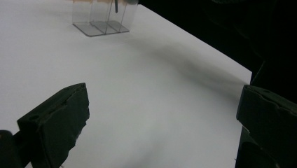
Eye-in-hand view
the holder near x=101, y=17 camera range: 0.297 metres.
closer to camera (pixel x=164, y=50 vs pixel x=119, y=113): Pixel x=119, y=113.
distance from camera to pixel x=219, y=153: 0.203 metres.
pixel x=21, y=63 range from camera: 0.196 metres.
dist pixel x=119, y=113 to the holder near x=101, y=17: 0.206 metres.
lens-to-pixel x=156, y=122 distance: 0.205 metres.
